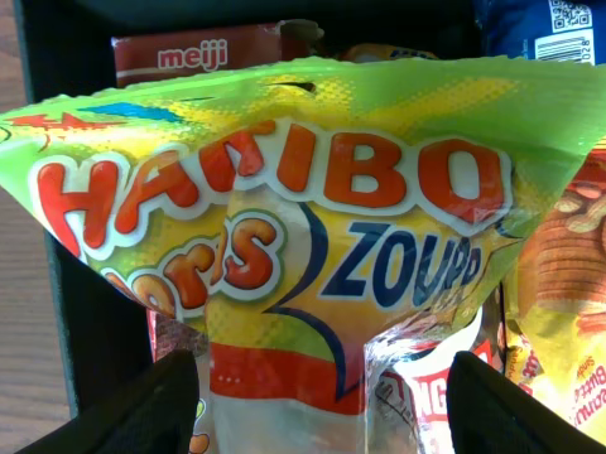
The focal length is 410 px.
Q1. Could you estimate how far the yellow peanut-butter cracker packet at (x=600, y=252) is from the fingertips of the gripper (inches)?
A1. ~3.2in

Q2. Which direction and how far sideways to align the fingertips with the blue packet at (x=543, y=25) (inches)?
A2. right: 2.8in

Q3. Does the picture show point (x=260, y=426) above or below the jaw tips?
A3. below

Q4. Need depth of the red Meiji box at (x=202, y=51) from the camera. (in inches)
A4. ~5.0in

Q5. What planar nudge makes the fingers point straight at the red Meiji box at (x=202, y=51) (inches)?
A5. left: 1.4in and up: 2.6in

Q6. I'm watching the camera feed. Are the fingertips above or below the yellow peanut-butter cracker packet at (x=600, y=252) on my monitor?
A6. below

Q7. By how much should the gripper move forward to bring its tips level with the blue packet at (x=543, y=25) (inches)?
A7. ~2.8in

